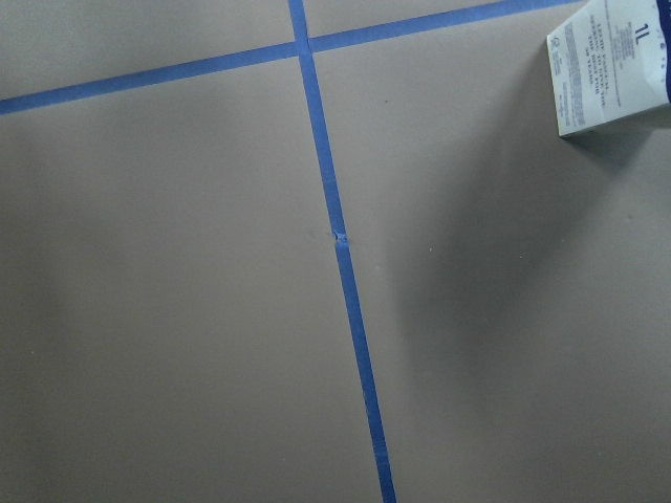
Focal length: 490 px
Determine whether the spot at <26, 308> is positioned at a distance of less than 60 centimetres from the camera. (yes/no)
yes
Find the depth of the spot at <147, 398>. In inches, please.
14.2 inches
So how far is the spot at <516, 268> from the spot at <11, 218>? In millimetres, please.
363 millimetres
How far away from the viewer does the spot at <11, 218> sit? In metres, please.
0.345 metres
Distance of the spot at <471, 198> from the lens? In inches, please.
13.6 inches
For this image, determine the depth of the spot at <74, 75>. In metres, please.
0.335 metres
